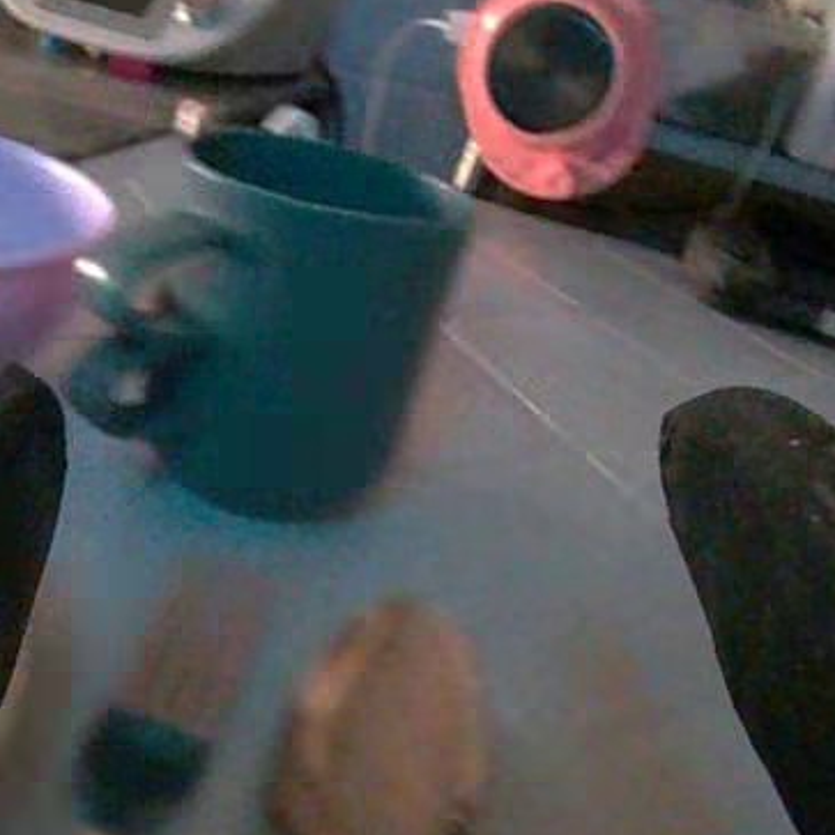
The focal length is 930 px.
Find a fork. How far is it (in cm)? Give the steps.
Position in the image: (146, 751)
Edges: (95, 722), (204, 776)
Apparent span = √((204 - 95)² + (776 - 722)²) = 122 px
True span ≈ 2.3 cm
Depth = focal length × true span / apparent span = 930 × 2.3 / 122 = 17.5 cm
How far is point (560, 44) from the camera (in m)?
0.584
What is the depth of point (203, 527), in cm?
23.7
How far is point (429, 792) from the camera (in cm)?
16.4
